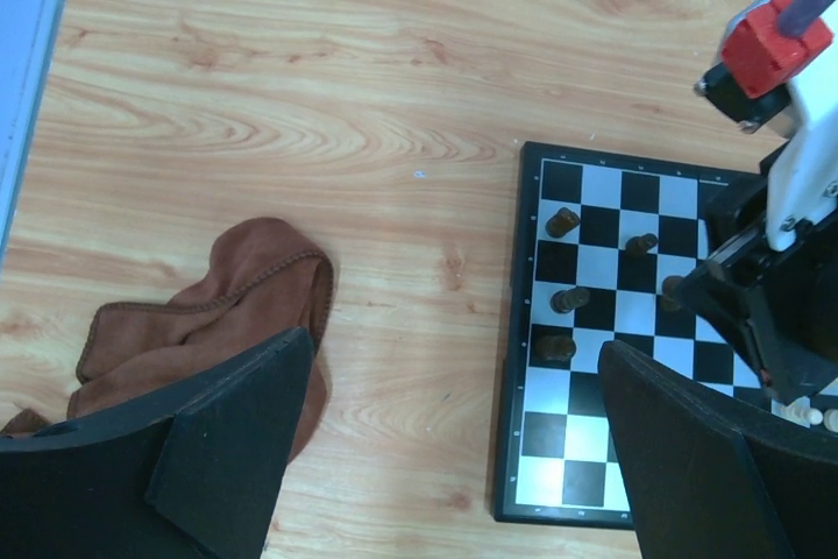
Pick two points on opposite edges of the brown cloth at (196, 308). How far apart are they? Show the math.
True span: about 17.7 cm
Endpoints: (87, 339), (333, 271)
Span in the image = sqrt((333 - 87)^2 + (339 - 271)^2) = 255 px
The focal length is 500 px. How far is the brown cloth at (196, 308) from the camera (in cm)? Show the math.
Depth = focal length * true span / span in the image = 500 * 17.7 / 255 = 34.7 cm
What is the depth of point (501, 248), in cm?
39.1
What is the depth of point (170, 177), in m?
0.37
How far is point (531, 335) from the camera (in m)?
0.37
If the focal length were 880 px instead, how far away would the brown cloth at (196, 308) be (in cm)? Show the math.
Depth = focal length * true span / span in the image = 880 * 17.7 / 255 = 61.1 cm
